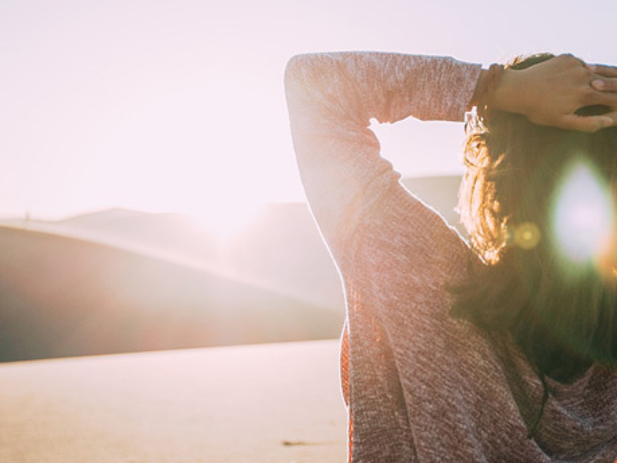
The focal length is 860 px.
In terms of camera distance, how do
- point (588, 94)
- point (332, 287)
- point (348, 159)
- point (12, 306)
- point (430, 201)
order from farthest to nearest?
point (430, 201)
point (332, 287)
point (12, 306)
point (348, 159)
point (588, 94)

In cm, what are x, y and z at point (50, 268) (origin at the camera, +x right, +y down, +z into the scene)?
(-865, 128, 3040)

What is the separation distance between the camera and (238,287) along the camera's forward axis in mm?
32122

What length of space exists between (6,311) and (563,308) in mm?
27714

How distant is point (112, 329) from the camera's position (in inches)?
1064

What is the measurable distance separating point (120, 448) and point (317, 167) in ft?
29.0

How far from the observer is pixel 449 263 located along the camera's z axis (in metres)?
1.11

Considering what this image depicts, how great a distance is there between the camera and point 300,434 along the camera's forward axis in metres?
9.83

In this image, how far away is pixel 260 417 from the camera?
11039 mm

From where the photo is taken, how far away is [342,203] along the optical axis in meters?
1.14

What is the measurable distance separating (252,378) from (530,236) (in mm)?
14504

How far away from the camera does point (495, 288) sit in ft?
3.39

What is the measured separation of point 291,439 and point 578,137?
8.83 m

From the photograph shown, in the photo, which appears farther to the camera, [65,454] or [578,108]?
[65,454]

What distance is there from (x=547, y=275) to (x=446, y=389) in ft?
0.66

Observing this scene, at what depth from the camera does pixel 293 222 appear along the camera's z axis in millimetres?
63565

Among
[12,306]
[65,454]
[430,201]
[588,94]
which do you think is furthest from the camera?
[430,201]

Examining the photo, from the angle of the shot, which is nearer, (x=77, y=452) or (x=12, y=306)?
(x=77, y=452)

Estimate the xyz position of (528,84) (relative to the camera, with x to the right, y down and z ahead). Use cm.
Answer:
(27, -18, 104)

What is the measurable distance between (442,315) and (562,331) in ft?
0.50

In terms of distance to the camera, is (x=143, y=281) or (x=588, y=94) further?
(x=143, y=281)

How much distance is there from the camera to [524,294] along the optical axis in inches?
40.2

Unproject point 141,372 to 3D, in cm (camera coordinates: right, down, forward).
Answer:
(-317, 273, 1703)
